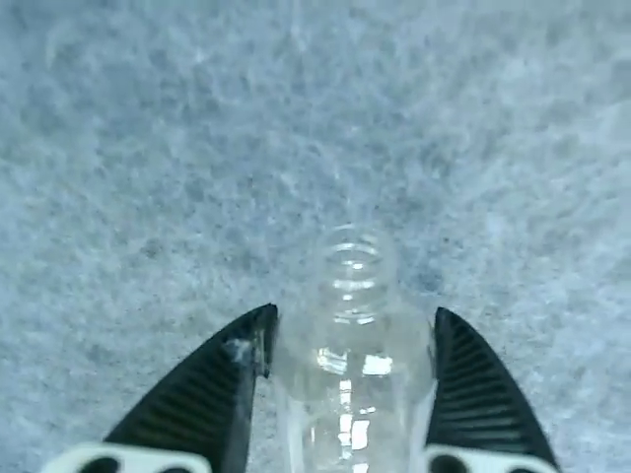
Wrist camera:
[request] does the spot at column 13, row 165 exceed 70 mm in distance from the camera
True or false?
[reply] true
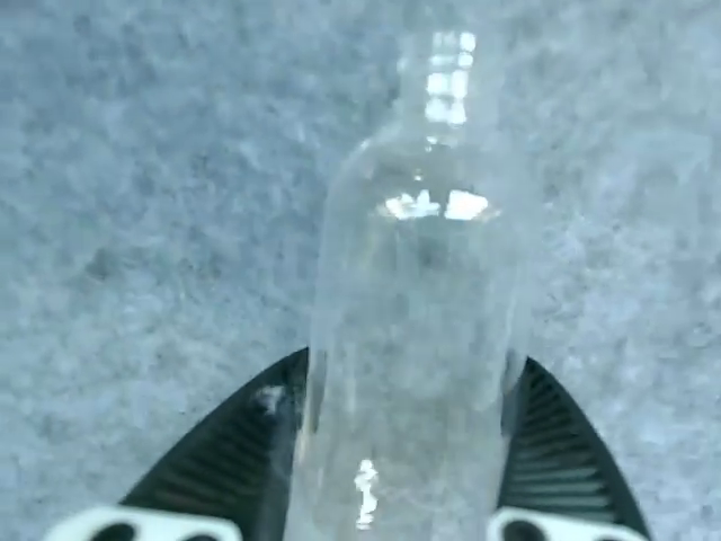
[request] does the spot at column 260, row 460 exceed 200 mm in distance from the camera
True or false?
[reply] false
